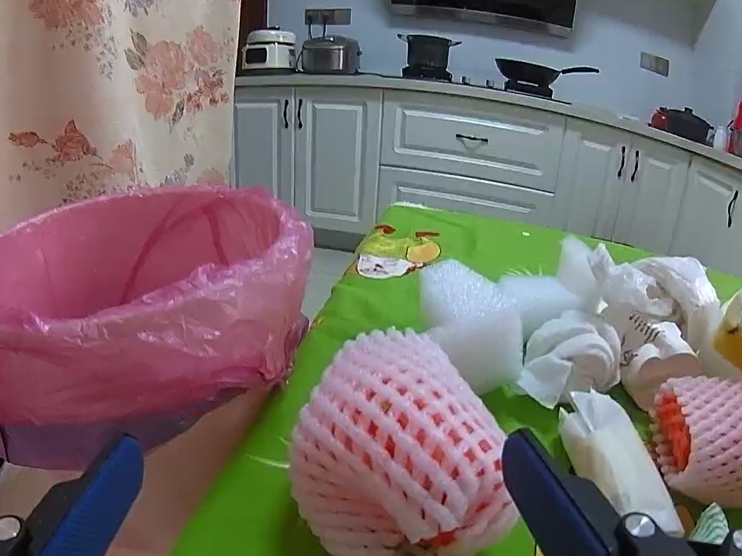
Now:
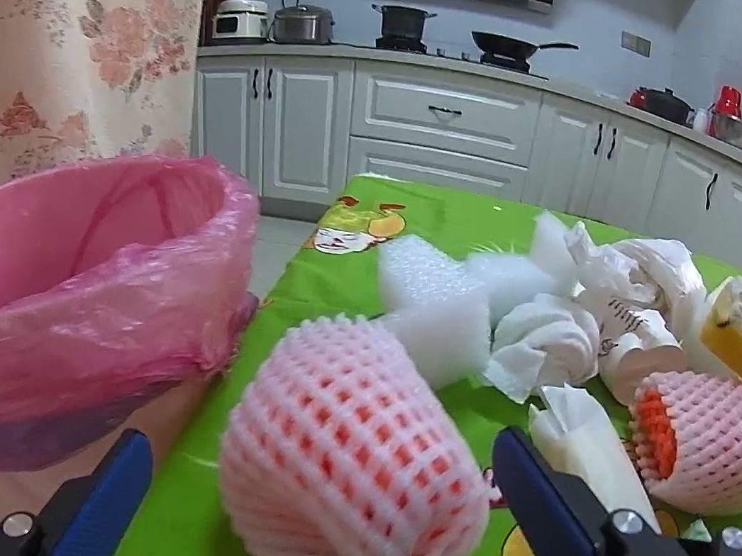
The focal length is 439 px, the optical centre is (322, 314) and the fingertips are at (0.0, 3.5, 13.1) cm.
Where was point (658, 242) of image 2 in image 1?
[674, 260]
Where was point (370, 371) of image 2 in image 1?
[422, 371]
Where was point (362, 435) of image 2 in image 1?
[419, 420]
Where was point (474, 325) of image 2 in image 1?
[508, 339]
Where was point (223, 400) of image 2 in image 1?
[283, 407]
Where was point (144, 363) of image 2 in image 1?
[217, 370]
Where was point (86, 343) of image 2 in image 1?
[169, 349]
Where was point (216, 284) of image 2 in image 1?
[281, 302]
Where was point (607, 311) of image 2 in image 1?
[628, 325]
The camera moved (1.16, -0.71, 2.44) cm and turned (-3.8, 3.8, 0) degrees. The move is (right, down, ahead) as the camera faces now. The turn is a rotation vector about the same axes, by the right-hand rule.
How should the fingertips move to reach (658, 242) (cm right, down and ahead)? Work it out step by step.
Match in image 1: (674, 260)
Lens distortion: too large to triangulate
Depth by eye ≈ 22.4 cm
Right of the camera ≈ 22.2 cm
Down from the camera ≈ -4.7 cm
Offset = (right, down, depth) − fingertips = (22.2, -4.7, 22.4) − (0.0, 3.5, 13.1) = (22.2, -8.2, 9.3) cm
Between the fingers? no
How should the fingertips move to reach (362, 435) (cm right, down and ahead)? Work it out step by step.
Match in image 1: (419, 420)
Lens distortion: small
Without the rotation = (419, 420) rotated by (3.8, -3.8, 0) degrees = (388, 389)
Parallax in y = 389 − 435 = -46 px
Pixels from centre = 389 − 314 = 75 px
Depth = (focal length × move down − pixels from centre × move ahead) / parallax = (439 × (-0.71) − 75 × 2.44) / (-46) = (-311.69 − 183) / (-46) = -494.69 / (-46) = 10.8 cm
Right of the camera = (x − centre x) × depth / focal length = (362 − 322) × 10.8 / 439 = 1.0 cm
Down from the camera = (y − centre y) × depth / focal length = (435 − 314) × 10.8 / 439 = 3.0 cm
Offset = (right, down, depth) − fingertips = (1.0, 3.0, 10.8) − (0.0, 3.5, 13.1) = (1.0, -0.5, -2.3) cm
Between the fingers? yes
